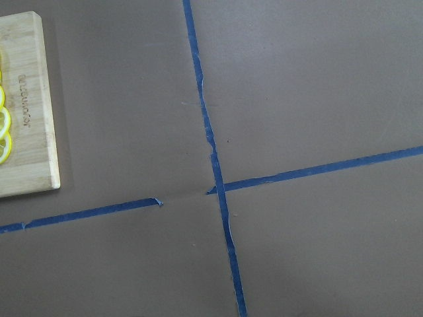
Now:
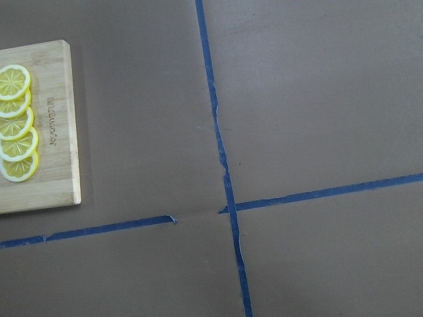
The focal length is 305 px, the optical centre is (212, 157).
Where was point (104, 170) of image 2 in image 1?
[83, 151]
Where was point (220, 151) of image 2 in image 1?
[206, 128]
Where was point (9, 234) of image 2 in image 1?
out of view
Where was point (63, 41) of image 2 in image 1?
[33, 12]
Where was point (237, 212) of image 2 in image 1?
[226, 192]
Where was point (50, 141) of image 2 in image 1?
[24, 122]
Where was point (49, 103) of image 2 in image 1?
[20, 81]
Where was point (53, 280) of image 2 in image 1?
[34, 268]
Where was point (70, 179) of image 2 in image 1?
[47, 163]
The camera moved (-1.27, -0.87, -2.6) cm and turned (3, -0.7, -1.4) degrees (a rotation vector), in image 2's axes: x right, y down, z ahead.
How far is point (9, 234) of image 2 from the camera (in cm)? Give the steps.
Same point in image 1: out of view, so can't triangulate
Depth: about 43.9 cm
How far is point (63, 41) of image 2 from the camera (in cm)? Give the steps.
Same point in image 1: (33, 12)
Lens distortion: small
Corrected for the turn = (33, 12) rotated by (-3, 0.7, 1.4) degrees = (45, 28)
Disparity in x = 45 - 63 = -18 px
Pixels from centre = 45 - 212 = -167 px
Depth = (focal length * move right - pixels from centre * move ahead) / disparity = (305 * (-1.27) - (-167) * (-2.6)) / (-18) = (-387.35 - 434.2) / (-18) = -821.55 / (-18) = 45.6 cm
